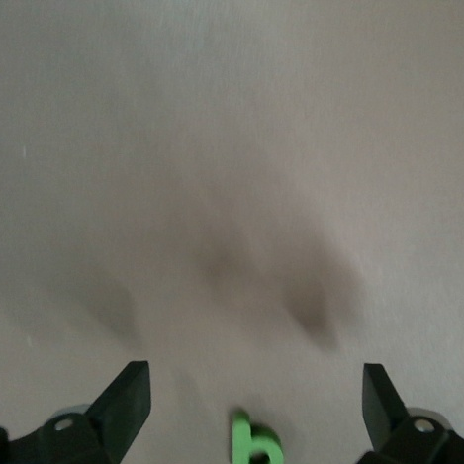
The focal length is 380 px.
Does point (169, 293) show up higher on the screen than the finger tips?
yes
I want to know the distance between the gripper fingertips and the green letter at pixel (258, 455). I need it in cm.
4.6 cm
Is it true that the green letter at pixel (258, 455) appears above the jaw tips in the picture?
no
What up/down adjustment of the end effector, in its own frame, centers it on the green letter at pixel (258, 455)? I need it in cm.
down by 4.3 cm
